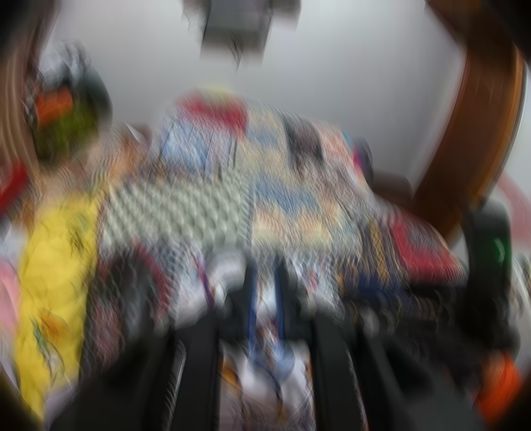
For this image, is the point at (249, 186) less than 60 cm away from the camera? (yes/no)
yes
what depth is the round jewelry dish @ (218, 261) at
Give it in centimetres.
The estimated depth of the round jewelry dish @ (218, 261) from the camera is 21.4 cm.
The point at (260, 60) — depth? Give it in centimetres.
In camera coordinates, the point at (260, 60) has a depth of 105.7 cm.
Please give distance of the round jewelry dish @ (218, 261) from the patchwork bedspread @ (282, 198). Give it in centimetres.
Straight-line distance, the round jewelry dish @ (218, 261) to the patchwork bedspread @ (282, 198): 14.8 cm.
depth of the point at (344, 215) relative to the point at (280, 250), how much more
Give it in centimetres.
Relative to the camera, the point at (344, 215) is deeper than the point at (280, 250) by 7.2 cm.
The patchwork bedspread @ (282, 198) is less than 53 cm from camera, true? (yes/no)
yes
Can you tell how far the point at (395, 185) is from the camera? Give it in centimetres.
Measured from the camera, the point at (395, 185) is 191.4 cm away.
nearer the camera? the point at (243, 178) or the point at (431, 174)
Of the point at (243, 178) and the point at (431, 174), the camera is closer to the point at (243, 178).
